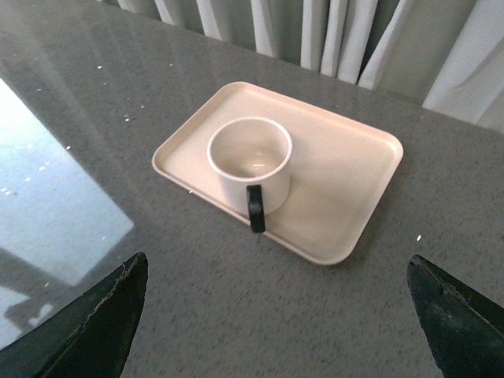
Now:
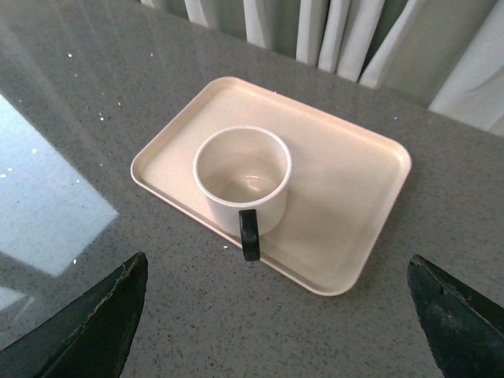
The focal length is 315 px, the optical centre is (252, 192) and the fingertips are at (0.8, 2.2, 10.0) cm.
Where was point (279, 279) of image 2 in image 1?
[283, 252]
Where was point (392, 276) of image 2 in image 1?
[385, 249]
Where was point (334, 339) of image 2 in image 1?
[331, 302]
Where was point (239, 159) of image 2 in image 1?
[247, 148]
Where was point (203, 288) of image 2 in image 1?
[215, 260]
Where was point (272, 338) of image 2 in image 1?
[276, 301]
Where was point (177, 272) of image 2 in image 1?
[192, 247]
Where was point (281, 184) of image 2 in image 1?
[284, 161]
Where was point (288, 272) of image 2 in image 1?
[291, 245]
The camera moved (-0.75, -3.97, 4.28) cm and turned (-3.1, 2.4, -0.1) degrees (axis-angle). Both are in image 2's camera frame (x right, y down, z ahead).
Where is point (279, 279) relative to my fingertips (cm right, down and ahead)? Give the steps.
Match in image 1: (283, 252)
Lens distortion: small
Corrected for the turn = (283, 252) rotated by (3.1, -2.4, 0.1) degrees = (269, 234)
Parallax in y = 234 − 279 = -45 px
Pixels from centre = 234 − 192 = 42 px
Depth = (focal length × move down − pixels from centre × move ahead) ÷ parallax = (315 × (-3.97) − 42 × 4.28) ÷ (-45) = (-1250.55 − 179.76) ÷ (-45) = -1430.31 ÷ (-45) = 31.8 cm
Right of the camera = (x − centre x) × depth ÷ focal length = (279 − 252) × 31.8 ÷ 315 = 2.7 cm
Down from the camera = (y − centre y) × depth ÷ focal length = (279 − 192) × 31.8 ÷ 315 = 8.8 cm
From the fingertips = (right, down, depth) − fingertips = (2.7, 8.8, 31.8) − (0.8, 2.2, 10.0) = (1.9, 6.6, 21.8) cm
If I closed now, would that point be between the fingertips? no
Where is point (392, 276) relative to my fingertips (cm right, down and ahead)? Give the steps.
Match in image 1: (385, 249)
Lens distortion: small
Corrected for the turn = (385, 249) rotated by (3.1, -2.4, 0.1) degrees = (369, 231)
Parallax in y = 231 − 276 = -45 px
Pixels from centre = 231 − 192 = 39 px
Depth = (focal length × move down − pixels from centre × move ahead) ÷ parallax = (315 × (-3.97) − 39 × 4.28) ÷ (-45) = (-1250.55 − 166.92) ÷ (-45) = -1417.47 ÷ (-45) = 31.5 cm
Right of the camera ≈ 14.2 cm
Down from the camera ≈ 8.5 cm
From the fingertips = (right, down, depth) − fingertips = (14.2, 8.5, 31.5) − (0.8, 2.2, 10.0) = (13.4, 6.3, 21.5) cm
If I closed now, would that point be between the fingertips? no
